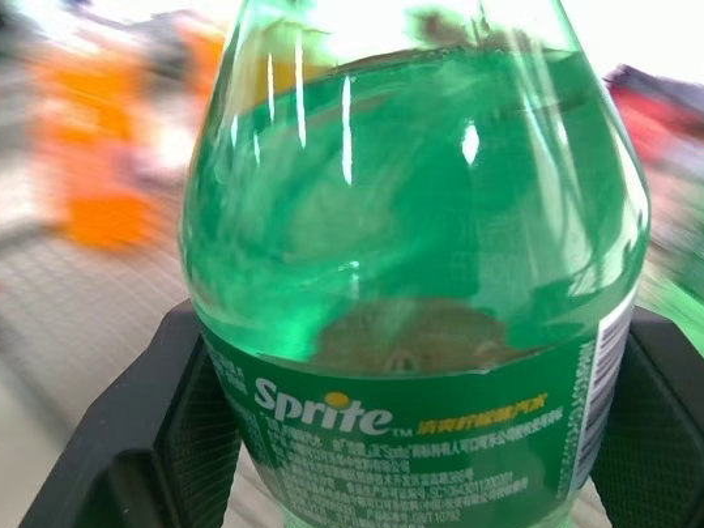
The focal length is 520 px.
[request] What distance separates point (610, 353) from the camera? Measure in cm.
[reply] About 6.0 centimeters
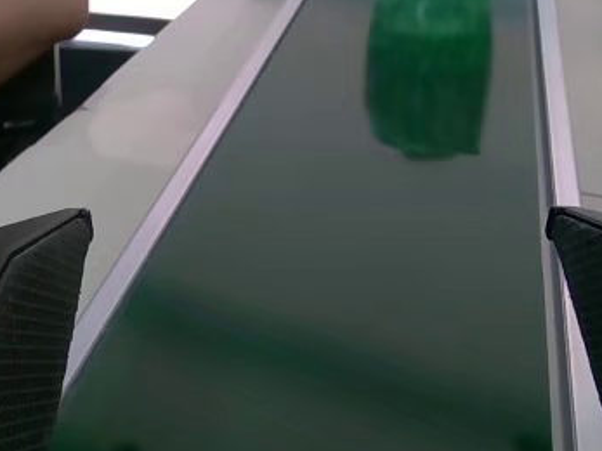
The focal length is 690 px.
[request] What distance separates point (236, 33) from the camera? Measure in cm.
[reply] About 39.8 centimeters
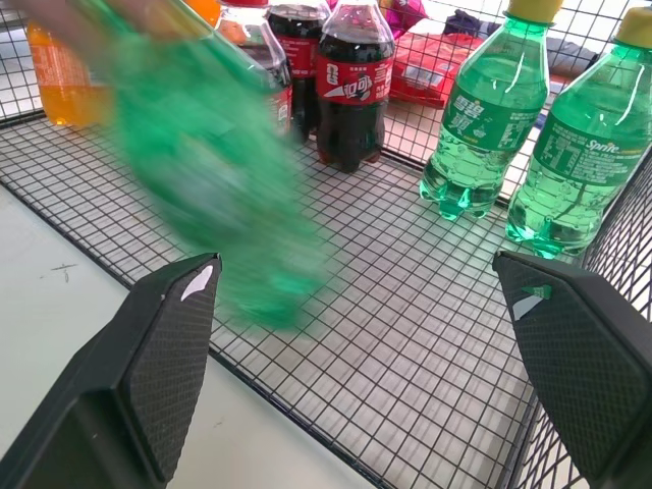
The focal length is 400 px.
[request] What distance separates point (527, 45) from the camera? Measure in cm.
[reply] About 24.5 centimeters
